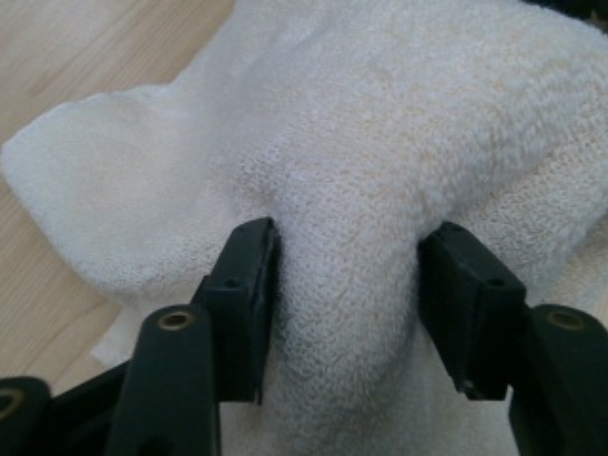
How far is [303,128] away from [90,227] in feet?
0.390

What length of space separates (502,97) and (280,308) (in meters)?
0.067

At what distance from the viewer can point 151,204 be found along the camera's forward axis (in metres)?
0.178

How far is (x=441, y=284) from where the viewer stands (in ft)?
0.275

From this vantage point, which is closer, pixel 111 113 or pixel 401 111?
pixel 401 111

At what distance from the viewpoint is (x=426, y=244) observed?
3.60 inches

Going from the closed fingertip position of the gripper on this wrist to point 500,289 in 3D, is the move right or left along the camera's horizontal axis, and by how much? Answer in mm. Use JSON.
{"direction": "right", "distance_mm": 24}

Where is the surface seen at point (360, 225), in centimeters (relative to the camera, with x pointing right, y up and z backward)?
(1.2, 0.1, -8.8)

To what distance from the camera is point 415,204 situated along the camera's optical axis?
0.090 m

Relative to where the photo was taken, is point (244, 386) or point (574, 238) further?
point (574, 238)

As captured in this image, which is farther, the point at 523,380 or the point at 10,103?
the point at 10,103

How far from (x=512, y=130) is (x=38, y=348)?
201mm

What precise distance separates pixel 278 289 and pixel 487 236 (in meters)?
0.053

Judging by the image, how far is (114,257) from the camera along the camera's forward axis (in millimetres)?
163

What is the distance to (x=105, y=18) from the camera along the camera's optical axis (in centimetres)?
24.5

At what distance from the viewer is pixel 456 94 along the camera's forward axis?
92mm

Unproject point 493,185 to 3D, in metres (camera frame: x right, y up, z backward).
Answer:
(0.044, 0.010, -0.097)

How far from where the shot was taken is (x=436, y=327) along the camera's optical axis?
0.087 m

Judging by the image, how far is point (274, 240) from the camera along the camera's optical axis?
9.5 cm

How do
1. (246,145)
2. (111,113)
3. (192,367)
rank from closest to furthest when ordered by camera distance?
(192,367) < (246,145) < (111,113)

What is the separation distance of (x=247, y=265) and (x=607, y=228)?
0.098m

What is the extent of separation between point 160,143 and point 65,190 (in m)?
0.048

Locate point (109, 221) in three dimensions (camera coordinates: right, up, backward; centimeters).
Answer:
(-8.3, 0.3, -17.6)

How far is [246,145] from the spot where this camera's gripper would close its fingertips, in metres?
0.040

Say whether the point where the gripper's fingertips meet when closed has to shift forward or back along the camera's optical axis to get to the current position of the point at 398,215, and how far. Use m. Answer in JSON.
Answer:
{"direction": "back", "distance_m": 0.025}

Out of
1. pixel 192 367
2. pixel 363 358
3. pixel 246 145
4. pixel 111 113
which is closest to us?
pixel 192 367

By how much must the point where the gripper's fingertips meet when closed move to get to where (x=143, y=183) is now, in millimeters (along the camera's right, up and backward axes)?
(-83, 28, -74)
